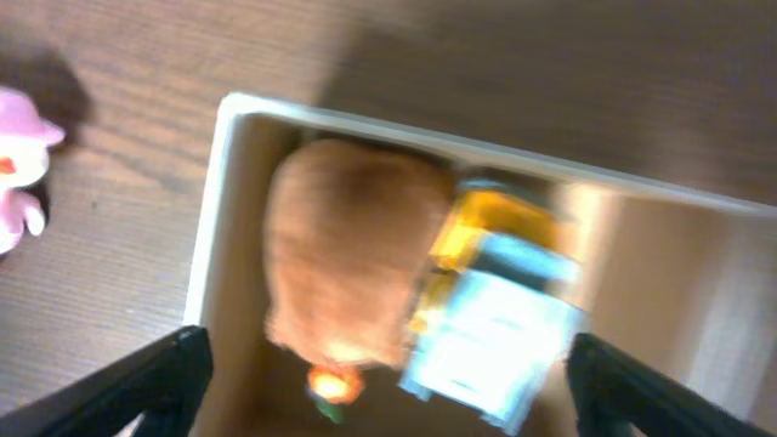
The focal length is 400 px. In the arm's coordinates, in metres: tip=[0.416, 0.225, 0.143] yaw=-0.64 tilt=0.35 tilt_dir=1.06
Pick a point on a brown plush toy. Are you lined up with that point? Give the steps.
Brown plush toy: pixel (352, 261)
Going straight down, the gripper lands at: (393, 286)
Offset right in the image ~ -0.016 m
Offset up in the image ~ 0.012 m
Image right, in the arm's axes = (cos(yaw), sin(yaw)) = (cos(-0.64), sin(-0.64)) = (0.802, -0.597)
Image up, in the arm's axes = (-sin(yaw), cos(yaw)) = (0.597, 0.802)
Move = offset right * image right + offset up * image up = -0.016 * (0.802, -0.597) + 0.012 * (0.597, 0.802) = (-0.006, 0.019) m
Target = tip + move = (0.416, 0.225) + (-0.006, 0.019) = (0.410, 0.244) m
Distance to move = sqrt((-0.006)**2 + 0.019**2) = 0.01992 m
Lined up (within 0.02 m)? 0.01992 < 0.02, so yes
